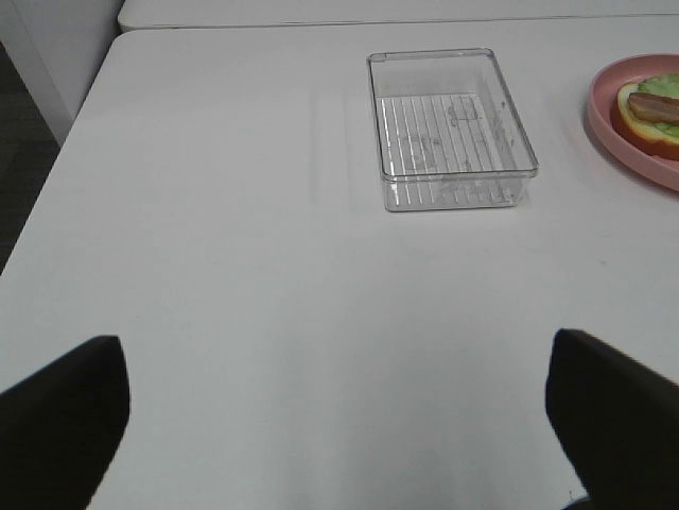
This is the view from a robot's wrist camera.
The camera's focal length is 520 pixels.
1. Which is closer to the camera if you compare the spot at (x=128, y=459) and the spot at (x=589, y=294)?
the spot at (x=128, y=459)
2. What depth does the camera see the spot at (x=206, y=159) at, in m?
0.528 metres
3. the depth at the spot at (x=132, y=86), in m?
0.610 metres
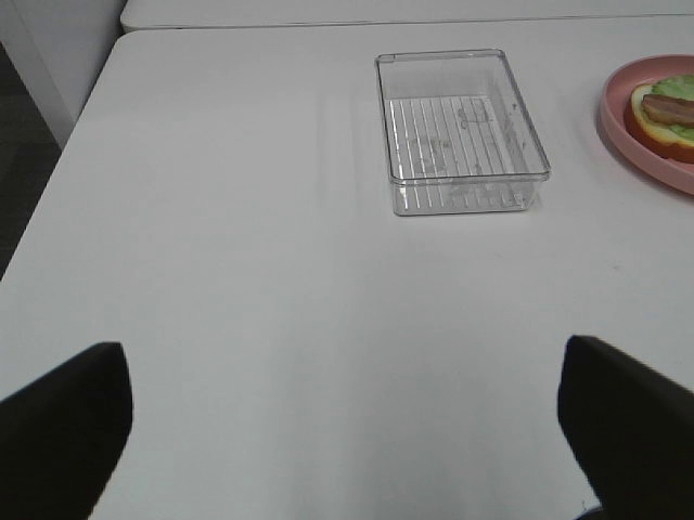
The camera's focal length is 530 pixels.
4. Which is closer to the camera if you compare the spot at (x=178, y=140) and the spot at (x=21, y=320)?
the spot at (x=21, y=320)
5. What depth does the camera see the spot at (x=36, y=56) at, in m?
0.516 metres
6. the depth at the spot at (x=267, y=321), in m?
0.411 metres
